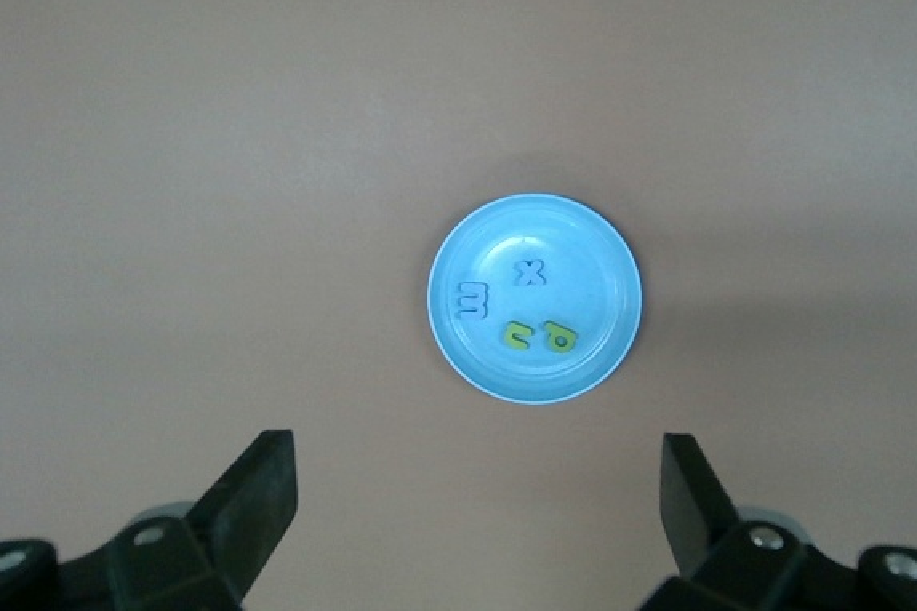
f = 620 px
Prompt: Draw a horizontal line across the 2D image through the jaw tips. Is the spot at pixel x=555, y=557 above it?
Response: No.

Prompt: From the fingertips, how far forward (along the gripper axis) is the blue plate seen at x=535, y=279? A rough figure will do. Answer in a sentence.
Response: For the fingertips to be even with the blue plate, the arm must advance 43 cm.

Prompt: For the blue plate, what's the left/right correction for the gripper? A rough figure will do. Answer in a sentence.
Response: Measured sideways from the fingers, the position of the blue plate is 3 cm to the right.

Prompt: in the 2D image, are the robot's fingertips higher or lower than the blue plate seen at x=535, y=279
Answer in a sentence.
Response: In the 2D image, the robot's fingertips appear lower than the blue plate seen at x=535, y=279.

